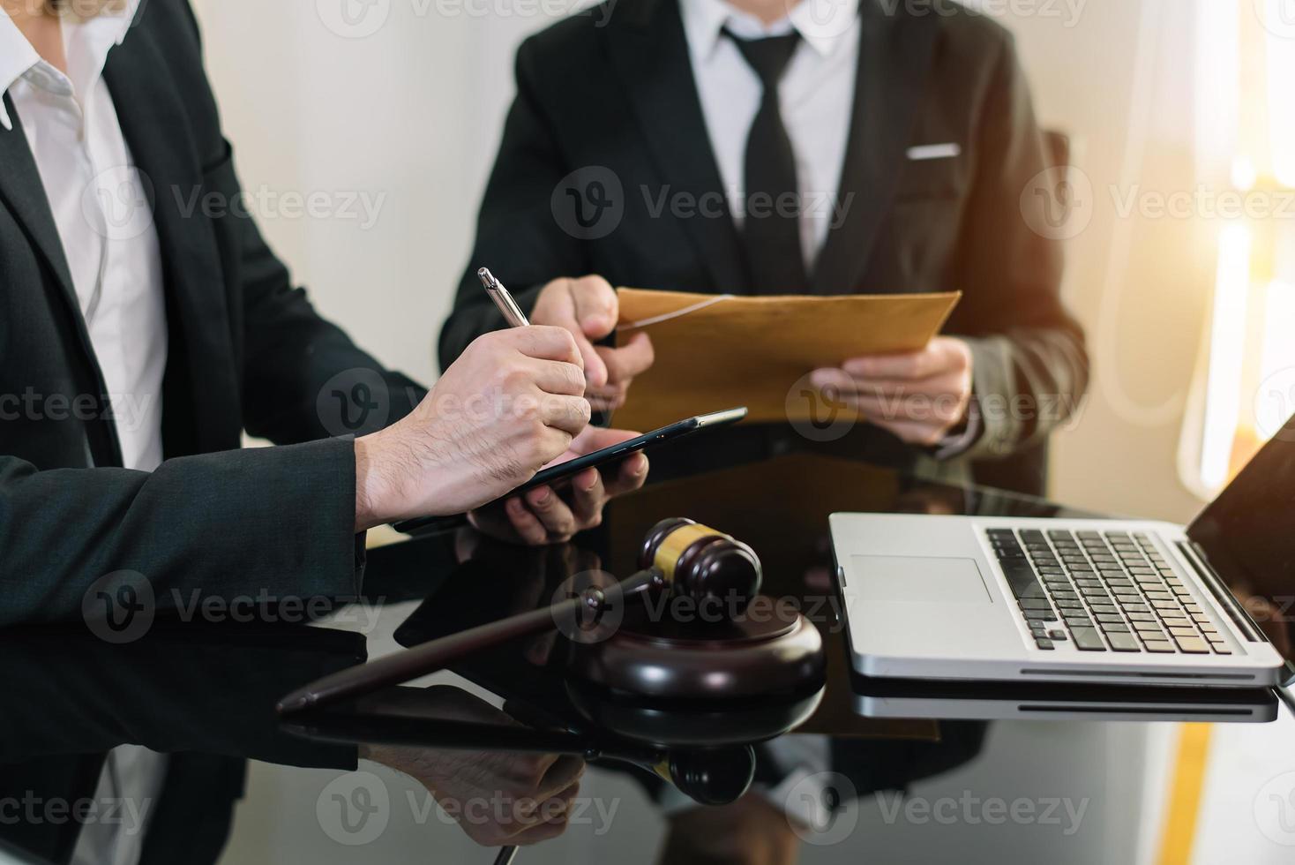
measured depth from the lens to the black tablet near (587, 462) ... 981 millimetres
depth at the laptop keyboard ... 941 millimetres
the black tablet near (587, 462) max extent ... 221 millimetres
